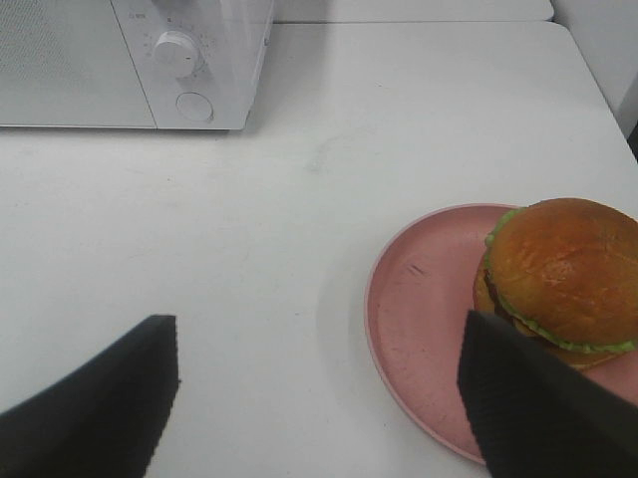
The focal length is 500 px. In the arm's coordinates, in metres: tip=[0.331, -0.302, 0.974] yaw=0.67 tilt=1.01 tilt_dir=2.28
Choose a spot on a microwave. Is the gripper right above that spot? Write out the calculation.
Microwave: pixel (87, 64)
Spot straight below the gripper: below the picture
Error right in the picture: about -0.220 m
Error up in the picture: about 0.354 m
Picture right, in the arm's axes = (cos(yaw), sin(yaw)) = (cos(0.67), sin(0.67)) = (0.784, 0.621)
Picture up, in the arm's axes = (-sin(yaw), cos(yaw)) = (-0.621, 0.784)
Move = error right * picture right + error up * picture up = -0.220 * (0.784, 0.621) + 0.354 * (-0.621, 0.784) = (-0.392, 0.141) m
Target = tip + move = (0.331, -0.302) + (-0.392, 0.141) = (-0.061, -0.161) m
Distance to move = sqrt((-0.392)^2 + 0.141^2) = 0.417 m
Lined up (within 0.02 m)? 0.417 >= 0.02, so no
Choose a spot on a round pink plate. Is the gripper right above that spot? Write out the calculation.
Round pink plate: pixel (422, 279)
Spot straight below the gripper: below the picture
Error right in the picture: about 0.080 m
Error up in the picture: about 0.162 m
Picture right, in the arm's axes = (cos(yaw), sin(yaw)) = (cos(0.67), sin(0.67)) = (0.784, 0.621)
Picture up, in the arm's axes = (-sin(yaw), cos(yaw)) = (-0.621, 0.784)
Move = error right * picture right + error up * picture up = 0.080 * (0.784, 0.621) + 0.162 * (-0.621, 0.784) = (-0.038, 0.177) m
Target = tip + move = (0.331, -0.302) + (-0.038, 0.177) = (0.293, -0.125) m
Distance to move = sqrt((-0.038)^2 + 0.177^2) = 0.181 m
Lined up (within 0.02 m)? 0.181 >= 0.02, so no
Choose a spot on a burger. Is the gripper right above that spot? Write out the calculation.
Burger: pixel (556, 273)
Spot straight below the gripper: below the picture
Error right in the picture: about 0.137 m
Error up in the picture: about 0.104 m
Picture right, in the arm's axes = (cos(yaw), sin(yaw)) = (cos(0.67), sin(0.67)) = (0.784, 0.621)
Picture up, in the arm's axes = (-sin(yaw), cos(yaw)) = (-0.621, 0.784)
Move = error right * picture right + error up * picture up = 0.137 * (0.784, 0.621) + 0.104 * (-0.621, 0.784) = (0.043, 0.167) m
Target = tip + move = (0.331, -0.302) + (0.043, 0.167) = (0.374, -0.135) m
Distance to move = sqrt(0.043^2 + 0.167^2) = 0.172 m
Lined up (within 0.02 m)? 0.172 >= 0.02, so no
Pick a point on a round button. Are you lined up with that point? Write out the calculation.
Round button: pixel (195, 109)
Spot straight below the gripper: below the picture
Error right in the picture: about -0.127 m
Error up in the picture: about 0.343 m
Picture right, in the arm's axes = (cos(yaw), sin(yaw)) = (cos(0.67), sin(0.67)) = (0.784, 0.621)
Picture up, in the arm's axes = (-sin(yaw), cos(yaw)) = (-0.621, 0.784)
Move = error right * picture right + error up * picture up = -0.127 * (0.784, 0.621) + 0.343 * (-0.621, 0.784) = (-0.313, 0.190) m
Target = tip + move = (0.331, -0.302) + (-0.313, 0.190) = (0.018, -0.112) m
Distance to move = sqrt((-0.313)^2 + 0.190^2) = 0.366 m
Lined up (within 0.02 m)? 0.366 >= 0.02, so no
